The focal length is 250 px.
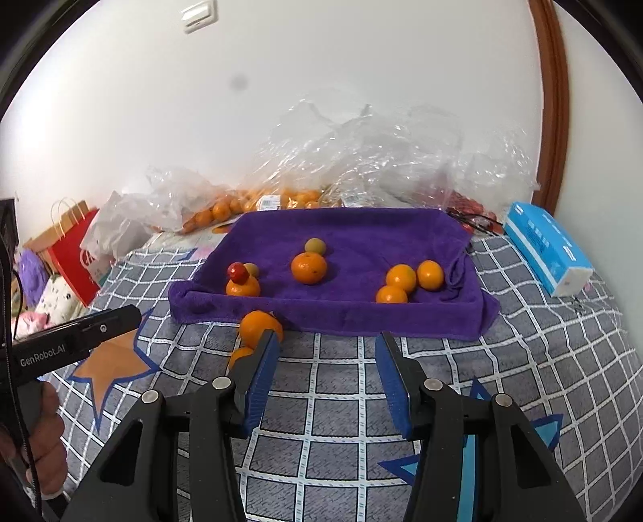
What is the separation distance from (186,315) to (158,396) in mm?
228

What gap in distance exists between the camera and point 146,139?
45.6 centimetres

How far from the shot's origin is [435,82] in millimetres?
350

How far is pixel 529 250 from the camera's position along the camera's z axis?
0.872 ft

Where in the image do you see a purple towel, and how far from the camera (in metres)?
(361, 237), 0.365 metres

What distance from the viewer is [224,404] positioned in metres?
0.067

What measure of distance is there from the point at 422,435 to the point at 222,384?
0.067 meters

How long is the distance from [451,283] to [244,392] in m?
0.243

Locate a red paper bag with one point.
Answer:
(76, 253)

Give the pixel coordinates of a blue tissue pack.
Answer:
(546,253)

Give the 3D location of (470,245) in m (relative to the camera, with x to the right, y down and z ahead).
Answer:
(0.215, -0.042, 0.324)

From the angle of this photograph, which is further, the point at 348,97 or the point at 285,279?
the point at 348,97

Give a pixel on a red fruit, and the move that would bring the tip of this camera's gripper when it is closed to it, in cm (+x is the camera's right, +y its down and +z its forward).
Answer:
(238, 272), offset (-9.4, -3.7, 12.4)

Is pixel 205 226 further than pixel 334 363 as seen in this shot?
Yes

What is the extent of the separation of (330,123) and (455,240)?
28.4cm

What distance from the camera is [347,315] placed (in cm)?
22.7

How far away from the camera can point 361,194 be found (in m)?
0.387

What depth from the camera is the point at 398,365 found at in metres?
0.085

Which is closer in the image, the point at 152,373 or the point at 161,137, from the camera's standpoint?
the point at 152,373

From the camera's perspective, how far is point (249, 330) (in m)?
0.213

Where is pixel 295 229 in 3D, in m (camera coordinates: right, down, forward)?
(-0.048, -0.071, 0.393)
